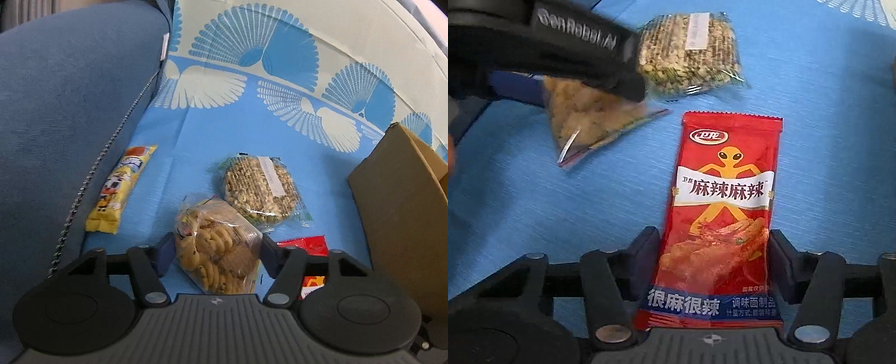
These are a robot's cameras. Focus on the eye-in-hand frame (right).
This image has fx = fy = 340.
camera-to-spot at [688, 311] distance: 12.8 cm
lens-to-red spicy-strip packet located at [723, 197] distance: 15.7 cm
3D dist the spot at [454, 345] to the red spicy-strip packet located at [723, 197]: 12.9 cm
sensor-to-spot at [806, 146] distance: 20.3 cm
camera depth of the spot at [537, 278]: 8.0 cm
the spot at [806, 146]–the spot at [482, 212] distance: 21.8 cm
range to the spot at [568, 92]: 20.4 cm
